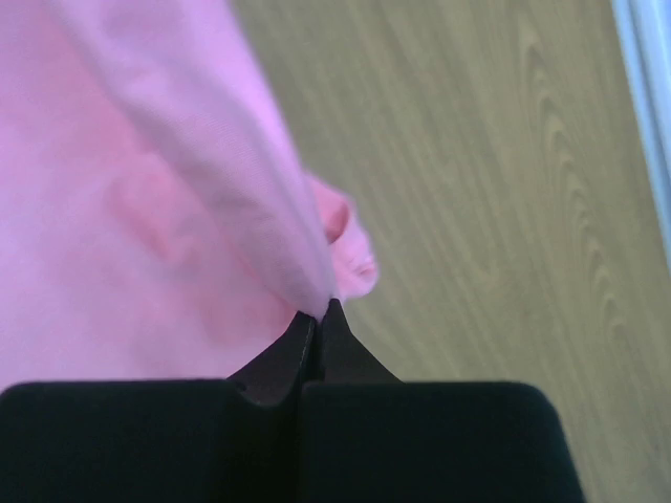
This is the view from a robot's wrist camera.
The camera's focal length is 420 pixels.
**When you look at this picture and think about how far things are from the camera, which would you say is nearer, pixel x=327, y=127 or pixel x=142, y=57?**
Looks like pixel x=142, y=57.

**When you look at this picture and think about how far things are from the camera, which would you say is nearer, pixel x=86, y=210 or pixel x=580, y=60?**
Looks like pixel x=86, y=210.

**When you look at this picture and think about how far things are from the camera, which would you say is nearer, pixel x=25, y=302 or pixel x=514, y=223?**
Looks like pixel x=25, y=302.

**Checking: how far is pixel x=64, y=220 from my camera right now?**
The depth is 0.172 m.

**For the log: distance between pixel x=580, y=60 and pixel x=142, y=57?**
They're about 0.235 m apart.

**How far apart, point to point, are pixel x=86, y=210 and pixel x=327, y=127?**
I get 0.112 m.

